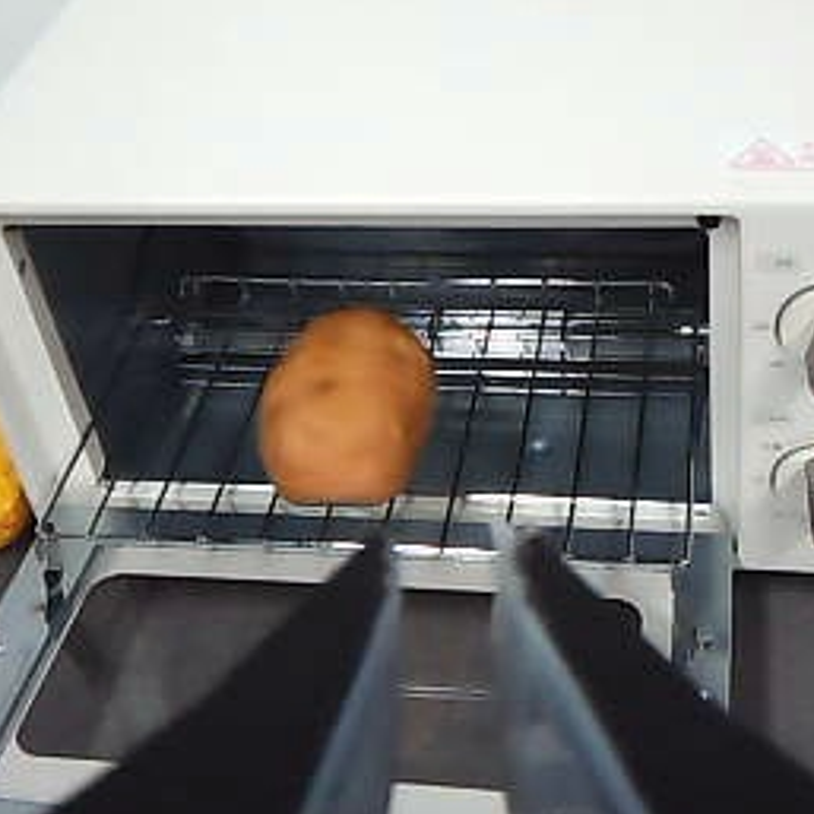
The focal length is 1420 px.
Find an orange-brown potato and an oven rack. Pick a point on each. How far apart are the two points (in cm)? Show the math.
Orange-brown potato: pixel (346, 413), depth ≈ 50.9 cm
Oven rack: pixel (571, 419), depth ≈ 63.4 cm
Offset in the image plane ≈ 9.1 cm
Depth offset = 63.4 − 50.9 = 12.5 cm
Straight-line distance = √(offset in the image plane² + depth offset²) = √(9.1² + 12.5²) = 15.5 cm
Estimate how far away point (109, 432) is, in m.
0.588
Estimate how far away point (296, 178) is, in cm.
50.0
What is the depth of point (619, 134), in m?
0.502
